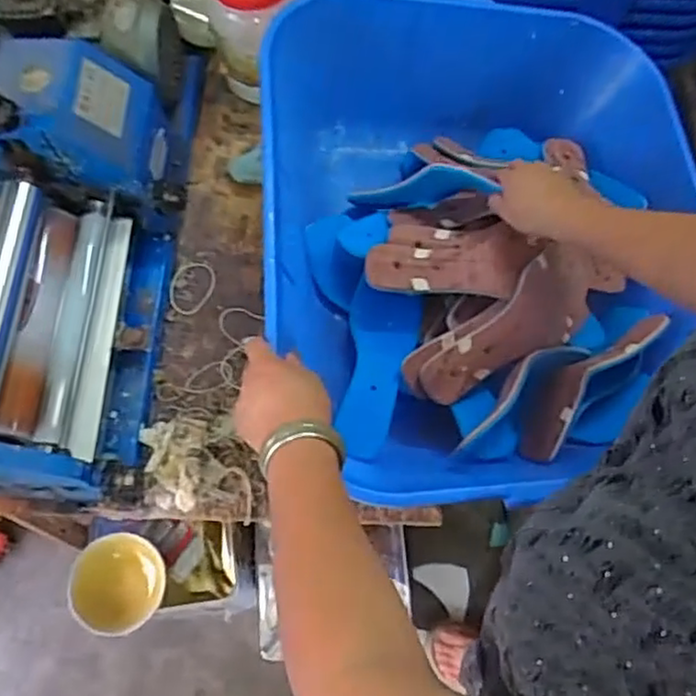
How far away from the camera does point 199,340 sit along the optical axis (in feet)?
2.839

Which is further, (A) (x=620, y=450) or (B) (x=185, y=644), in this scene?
(B) (x=185, y=644)

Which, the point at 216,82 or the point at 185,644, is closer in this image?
the point at 216,82

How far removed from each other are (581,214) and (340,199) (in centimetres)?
33.8

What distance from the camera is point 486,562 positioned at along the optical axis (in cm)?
138.2

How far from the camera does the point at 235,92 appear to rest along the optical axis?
100.1 cm

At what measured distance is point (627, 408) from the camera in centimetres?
78.0

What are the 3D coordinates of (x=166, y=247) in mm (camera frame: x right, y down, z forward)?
(-238, -132, 887)

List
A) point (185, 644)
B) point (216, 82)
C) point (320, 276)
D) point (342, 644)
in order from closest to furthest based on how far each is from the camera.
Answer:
point (342, 644) → point (320, 276) → point (216, 82) → point (185, 644)

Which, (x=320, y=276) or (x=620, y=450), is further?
(x=320, y=276)

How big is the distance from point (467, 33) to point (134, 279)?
531 mm

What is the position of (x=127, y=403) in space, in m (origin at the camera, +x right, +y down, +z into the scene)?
(-0.259, 0.065, 0.790)

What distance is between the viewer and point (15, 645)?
1398 mm

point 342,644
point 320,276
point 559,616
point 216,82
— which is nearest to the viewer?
point 559,616

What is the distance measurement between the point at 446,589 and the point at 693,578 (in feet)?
3.981

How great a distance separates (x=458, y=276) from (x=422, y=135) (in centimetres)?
33.4

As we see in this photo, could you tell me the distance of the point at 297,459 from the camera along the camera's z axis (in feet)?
1.695

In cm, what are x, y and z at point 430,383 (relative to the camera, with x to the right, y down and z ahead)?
(8.9, 3.8, 72.7)

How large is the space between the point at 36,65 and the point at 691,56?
44.29 inches

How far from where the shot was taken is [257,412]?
1.834 feet

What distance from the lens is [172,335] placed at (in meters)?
0.868

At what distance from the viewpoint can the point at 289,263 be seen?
806 millimetres

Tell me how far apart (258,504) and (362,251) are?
1.049ft
